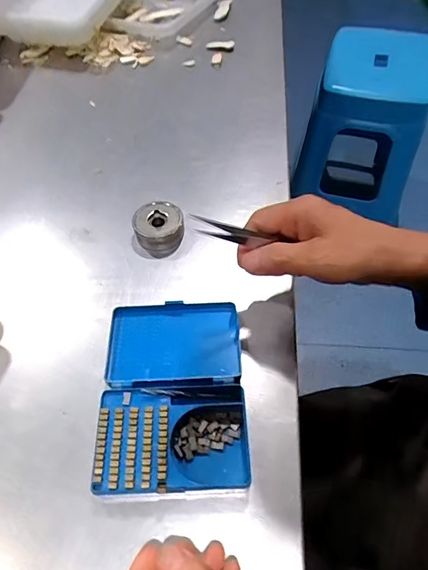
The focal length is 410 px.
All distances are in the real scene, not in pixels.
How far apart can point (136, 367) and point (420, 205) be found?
4.504ft

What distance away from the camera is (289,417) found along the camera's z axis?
12.23 inches

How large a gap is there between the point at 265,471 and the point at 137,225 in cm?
24.4

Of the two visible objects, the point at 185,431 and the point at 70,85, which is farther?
the point at 70,85

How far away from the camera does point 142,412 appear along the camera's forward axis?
29.1 cm

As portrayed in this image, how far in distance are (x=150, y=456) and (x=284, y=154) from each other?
0.359 metres

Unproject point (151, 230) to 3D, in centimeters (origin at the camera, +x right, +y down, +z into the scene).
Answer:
(-6.0, -5.2, 39.7)

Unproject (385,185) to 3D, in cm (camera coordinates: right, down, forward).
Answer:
(53.3, -30.8, 129.0)

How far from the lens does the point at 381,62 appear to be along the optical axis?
1153 millimetres

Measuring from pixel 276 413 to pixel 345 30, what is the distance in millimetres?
1129

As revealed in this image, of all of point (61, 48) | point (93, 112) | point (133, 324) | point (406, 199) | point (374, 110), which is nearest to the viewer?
point (133, 324)

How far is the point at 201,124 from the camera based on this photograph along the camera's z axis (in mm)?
533

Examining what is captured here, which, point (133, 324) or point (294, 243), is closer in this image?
point (294, 243)

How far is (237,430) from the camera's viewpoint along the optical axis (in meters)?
0.301

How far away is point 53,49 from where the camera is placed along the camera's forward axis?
0.613 meters

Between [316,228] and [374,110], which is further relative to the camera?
[374,110]

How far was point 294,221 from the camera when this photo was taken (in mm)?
304

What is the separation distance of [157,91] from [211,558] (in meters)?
0.535

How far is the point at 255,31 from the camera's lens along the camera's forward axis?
0.708 meters

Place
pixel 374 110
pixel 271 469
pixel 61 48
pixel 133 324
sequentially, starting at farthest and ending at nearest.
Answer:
pixel 374 110
pixel 61 48
pixel 133 324
pixel 271 469

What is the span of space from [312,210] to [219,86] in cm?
35.8

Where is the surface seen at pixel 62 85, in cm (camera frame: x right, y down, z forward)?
(-21.1, -27.7, 57.4)

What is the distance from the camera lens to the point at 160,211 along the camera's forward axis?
0.411 m
